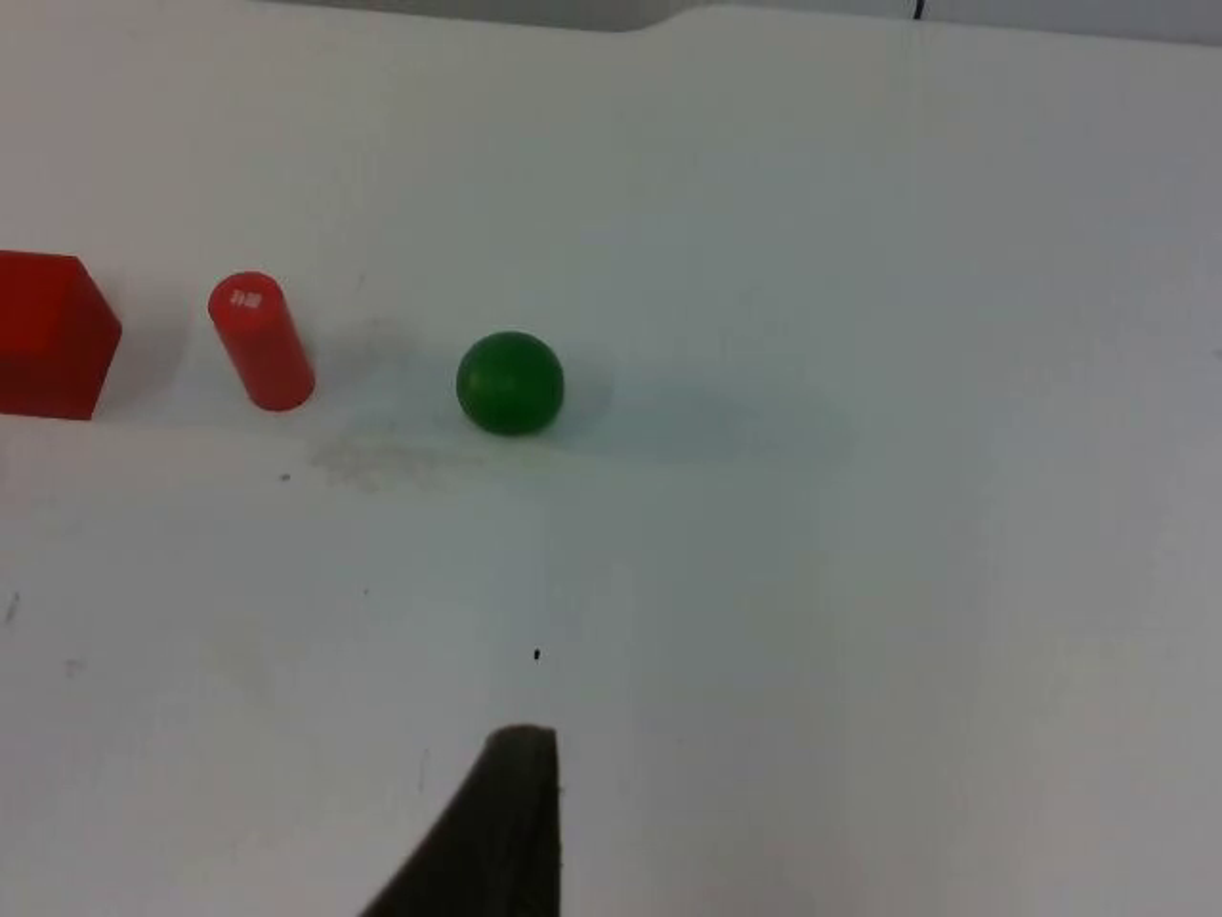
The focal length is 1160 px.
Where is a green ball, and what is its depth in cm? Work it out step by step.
Location: (510, 381)
Opposite edges: (455, 383), (564, 383)
Size in the image = 564 - 455 = 109 px
Physical size ≈ 4.4 cm
Distance = focal length × physical size / size in the image = 1160 × 4.4 / 109 = 46.8 cm
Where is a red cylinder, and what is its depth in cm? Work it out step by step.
Location: (260, 342)
Opposite edges: (230, 357), (294, 327)
Size in the image = √((294 - 230)² + (357 - 327)²) = 71 px
Physical size ≈ 2.7 cm
Distance = focal length × physical size / size in the image = 1160 × 2.7 / 71 = 44.1 cm
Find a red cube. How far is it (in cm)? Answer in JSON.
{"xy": [48, 339], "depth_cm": 45.4}
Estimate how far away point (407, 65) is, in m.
0.599
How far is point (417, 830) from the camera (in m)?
0.412
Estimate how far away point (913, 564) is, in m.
0.465
